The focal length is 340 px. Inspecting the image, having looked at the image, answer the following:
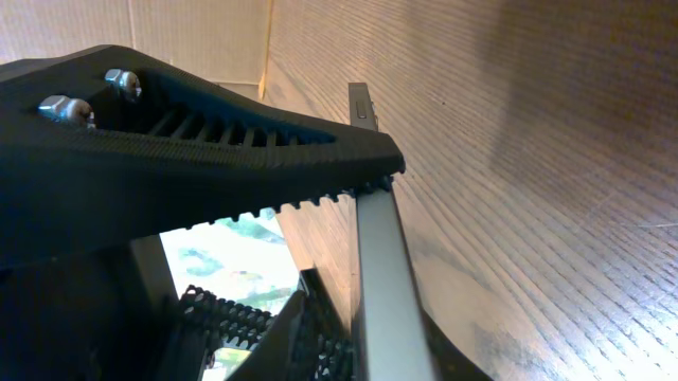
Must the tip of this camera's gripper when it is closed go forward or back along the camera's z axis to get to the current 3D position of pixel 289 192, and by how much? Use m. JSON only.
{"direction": "back", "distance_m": 0.033}

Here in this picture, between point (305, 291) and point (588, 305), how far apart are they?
348mm

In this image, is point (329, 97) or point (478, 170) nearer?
point (478, 170)

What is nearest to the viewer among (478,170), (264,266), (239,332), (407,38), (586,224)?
(239,332)

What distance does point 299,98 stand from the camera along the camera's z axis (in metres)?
0.49

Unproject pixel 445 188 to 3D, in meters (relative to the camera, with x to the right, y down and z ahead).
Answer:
(0.074, 0.000, 0.231)

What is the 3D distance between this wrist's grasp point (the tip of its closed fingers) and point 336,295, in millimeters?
328

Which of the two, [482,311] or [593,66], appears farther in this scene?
[482,311]

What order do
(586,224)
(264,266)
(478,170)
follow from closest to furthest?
(586,224) → (478,170) → (264,266)

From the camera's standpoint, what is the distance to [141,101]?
0.248 ft

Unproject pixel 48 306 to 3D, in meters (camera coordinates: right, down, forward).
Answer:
(-0.062, 0.025, 0.073)

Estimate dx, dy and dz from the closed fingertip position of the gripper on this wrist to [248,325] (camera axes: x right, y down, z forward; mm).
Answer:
(-33, 17, 34)

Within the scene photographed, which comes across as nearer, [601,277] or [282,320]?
[282,320]

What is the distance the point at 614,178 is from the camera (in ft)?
0.46

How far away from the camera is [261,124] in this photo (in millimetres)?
78

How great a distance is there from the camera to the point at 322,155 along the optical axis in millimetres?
66

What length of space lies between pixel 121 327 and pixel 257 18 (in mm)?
614

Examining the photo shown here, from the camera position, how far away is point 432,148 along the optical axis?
0.793 ft

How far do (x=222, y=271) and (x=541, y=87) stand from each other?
879 mm

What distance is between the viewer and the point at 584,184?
5.96 inches

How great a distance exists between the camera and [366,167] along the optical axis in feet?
0.23

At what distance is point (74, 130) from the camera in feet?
0.16

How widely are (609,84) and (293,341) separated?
0.520ft

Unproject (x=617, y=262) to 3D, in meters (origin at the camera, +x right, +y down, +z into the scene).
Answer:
(0.117, 0.031, 0.141)

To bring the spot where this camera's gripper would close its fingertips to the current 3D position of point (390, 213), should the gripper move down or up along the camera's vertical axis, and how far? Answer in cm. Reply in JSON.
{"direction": "up", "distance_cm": 3.0}

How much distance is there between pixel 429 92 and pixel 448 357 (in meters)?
0.21
